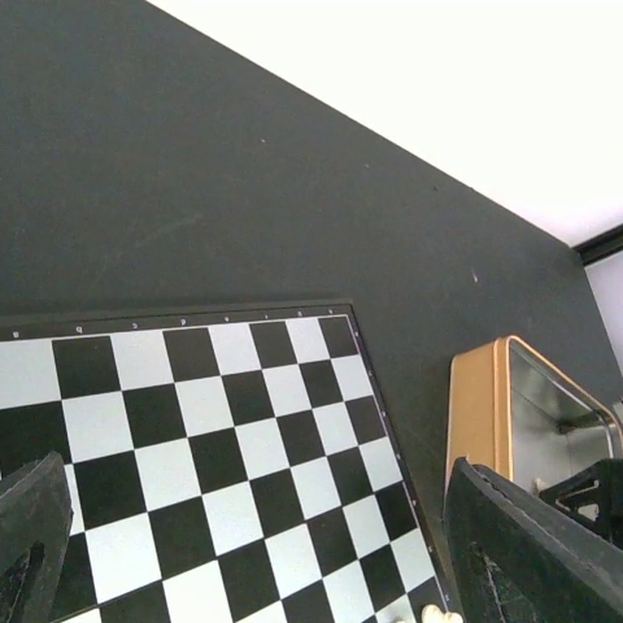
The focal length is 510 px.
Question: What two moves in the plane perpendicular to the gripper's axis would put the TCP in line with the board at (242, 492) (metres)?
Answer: Move the gripper 0.011 m to the left and 0.142 m down.

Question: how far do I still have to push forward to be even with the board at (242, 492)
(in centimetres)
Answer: Approximately 14.2 cm.

